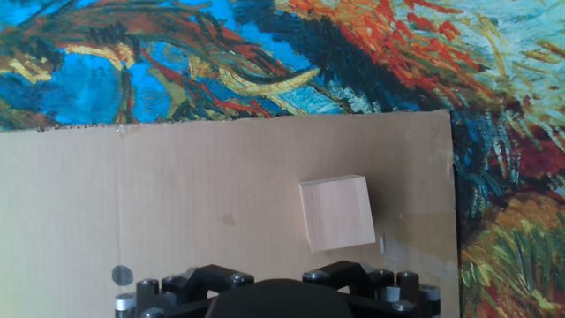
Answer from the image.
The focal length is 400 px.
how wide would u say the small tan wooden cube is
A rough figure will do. 6 cm.
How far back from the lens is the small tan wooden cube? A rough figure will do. 36 cm.
